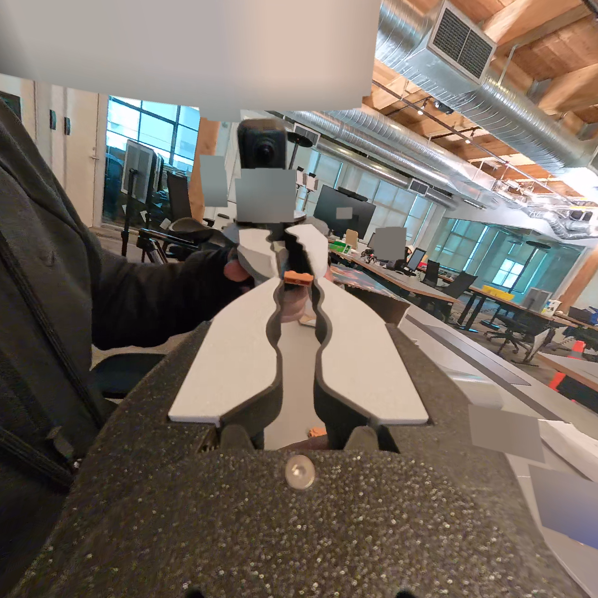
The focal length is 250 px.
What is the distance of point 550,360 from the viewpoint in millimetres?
1384

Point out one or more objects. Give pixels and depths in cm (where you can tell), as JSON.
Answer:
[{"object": "silver duct", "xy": [505, 97], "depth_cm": 252.8}, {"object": "large windows", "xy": [152, 136]}]

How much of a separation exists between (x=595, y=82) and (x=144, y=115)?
637.0 centimetres

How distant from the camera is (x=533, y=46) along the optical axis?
8.956 ft

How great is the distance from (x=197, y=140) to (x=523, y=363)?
5.150 metres

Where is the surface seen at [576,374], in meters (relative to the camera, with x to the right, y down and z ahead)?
(1.414, 0.384, 1.281)

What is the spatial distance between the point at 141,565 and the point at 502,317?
538.2 centimetres

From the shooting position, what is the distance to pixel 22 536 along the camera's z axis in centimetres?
11.9

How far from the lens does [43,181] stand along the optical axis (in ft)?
0.658

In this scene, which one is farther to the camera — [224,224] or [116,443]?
[224,224]

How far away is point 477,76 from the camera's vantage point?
7.479 ft

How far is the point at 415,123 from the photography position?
495.2 centimetres

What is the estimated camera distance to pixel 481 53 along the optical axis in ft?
7.251

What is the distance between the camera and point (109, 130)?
156.83 inches

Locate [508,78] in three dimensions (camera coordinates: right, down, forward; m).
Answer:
(2.608, -2.740, 3.120)

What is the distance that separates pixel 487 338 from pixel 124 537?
5.702 metres

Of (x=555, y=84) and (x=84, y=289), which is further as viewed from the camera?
(x=555, y=84)

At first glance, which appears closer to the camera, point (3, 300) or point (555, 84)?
point (3, 300)
